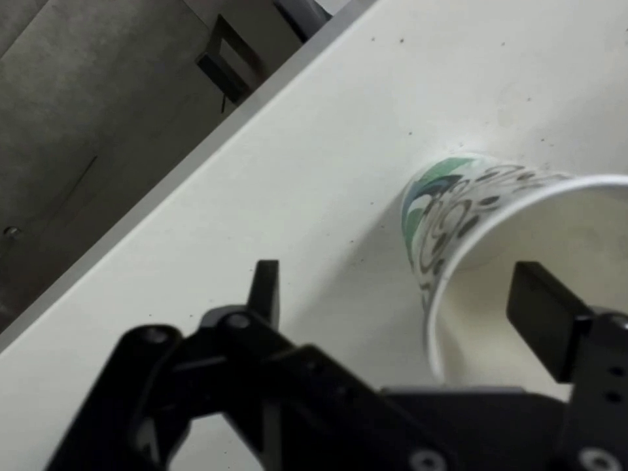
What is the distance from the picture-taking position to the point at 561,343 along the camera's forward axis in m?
0.131

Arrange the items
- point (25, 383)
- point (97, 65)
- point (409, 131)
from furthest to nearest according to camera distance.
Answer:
point (97, 65), point (25, 383), point (409, 131)

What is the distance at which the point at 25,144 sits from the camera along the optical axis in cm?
106.4

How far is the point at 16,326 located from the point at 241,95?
0.626 ft

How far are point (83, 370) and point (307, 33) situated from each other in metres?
0.380

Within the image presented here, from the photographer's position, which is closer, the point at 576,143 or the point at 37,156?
the point at 576,143

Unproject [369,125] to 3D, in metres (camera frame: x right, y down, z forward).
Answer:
(0.026, -0.050, 0.221)

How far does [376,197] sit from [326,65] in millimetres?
69

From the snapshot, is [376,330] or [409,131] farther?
[376,330]

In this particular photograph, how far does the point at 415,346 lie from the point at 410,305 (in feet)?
0.107

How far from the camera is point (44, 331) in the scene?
0.253 meters

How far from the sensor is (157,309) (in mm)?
255

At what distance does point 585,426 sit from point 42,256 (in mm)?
1313

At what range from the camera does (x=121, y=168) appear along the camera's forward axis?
1110mm

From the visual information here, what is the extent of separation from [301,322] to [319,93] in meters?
0.128

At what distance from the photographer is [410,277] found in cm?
26.6

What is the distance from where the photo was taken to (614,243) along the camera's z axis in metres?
0.167

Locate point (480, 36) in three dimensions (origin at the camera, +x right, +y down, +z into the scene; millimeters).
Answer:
(71, -85, 208)

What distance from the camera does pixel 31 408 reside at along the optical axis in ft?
0.912

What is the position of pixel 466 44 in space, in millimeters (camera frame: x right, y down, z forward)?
(66, -82, 209)

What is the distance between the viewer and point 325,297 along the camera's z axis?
10.48 inches

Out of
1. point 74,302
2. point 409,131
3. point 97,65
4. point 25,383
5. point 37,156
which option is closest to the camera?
point 409,131

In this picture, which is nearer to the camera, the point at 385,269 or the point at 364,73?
the point at 364,73
